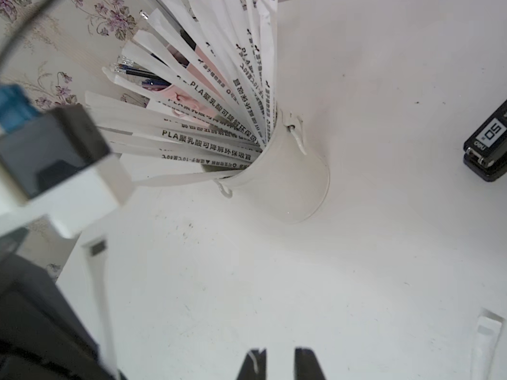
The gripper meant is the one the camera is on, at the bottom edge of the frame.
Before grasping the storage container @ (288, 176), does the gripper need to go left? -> No
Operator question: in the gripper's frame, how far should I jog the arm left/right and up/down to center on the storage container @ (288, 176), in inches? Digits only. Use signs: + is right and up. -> 0.5, -1.6
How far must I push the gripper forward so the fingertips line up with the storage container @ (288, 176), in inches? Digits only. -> 8.1
